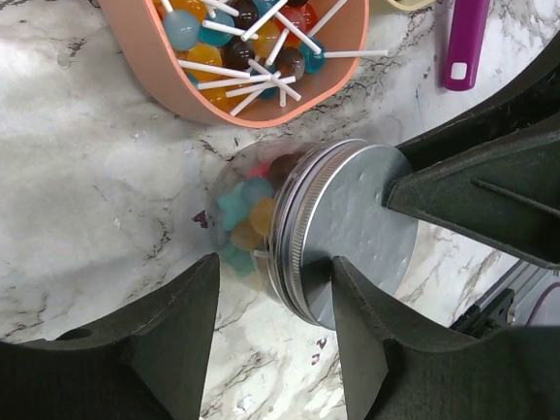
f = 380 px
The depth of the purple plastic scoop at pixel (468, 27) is 27.0 cm.
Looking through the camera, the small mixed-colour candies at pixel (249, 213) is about 16.2 cm away.
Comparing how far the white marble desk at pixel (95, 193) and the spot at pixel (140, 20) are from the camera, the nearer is the spot at pixel (140, 20).
